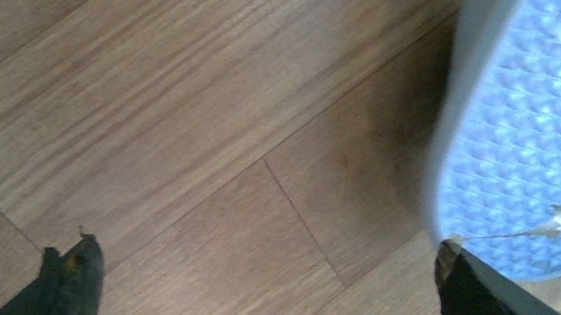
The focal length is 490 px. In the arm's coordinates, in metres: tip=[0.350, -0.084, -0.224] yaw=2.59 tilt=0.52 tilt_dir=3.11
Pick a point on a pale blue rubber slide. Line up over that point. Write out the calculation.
Pale blue rubber slide: pixel (518, 183)
Spot straight below the gripper: (111, 129)
Offset right in the picture ≈ 0.165 m
Offset up in the picture ≈ -0.023 m
Picture right, in the arm's axes = (cos(yaw), sin(yaw)) = (cos(2.59), sin(2.59)) = (-0.852, 0.524)
Picture up, in the arm's axes = (-sin(yaw), cos(yaw)) = (-0.524, -0.852)
Move = offset right × picture right + offset up × picture up = 0.165 × (-0.852, 0.524) + (-0.023) × (-0.524, -0.852) = (-0.129, 0.106) m
Goal = tip + move = (0.350, -0.084) + (-0.129, 0.106) = (0.221, 0.022) m
Distance to move = √((-0.129)² + 0.106²) = 0.167 m
Already lined up (within 0.02 m)? 0.167 ≥ 0.02, so no
